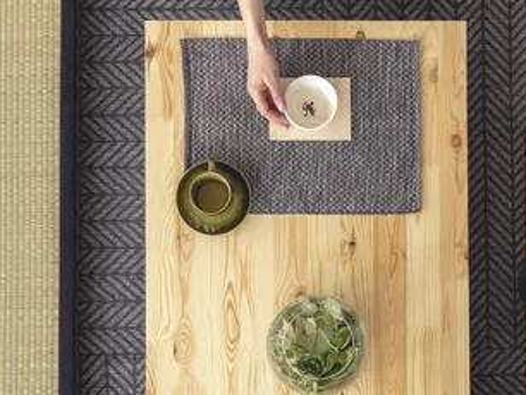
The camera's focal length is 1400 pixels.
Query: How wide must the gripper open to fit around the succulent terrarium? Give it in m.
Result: About 0.17 m.
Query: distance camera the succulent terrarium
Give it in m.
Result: About 2.46 m.
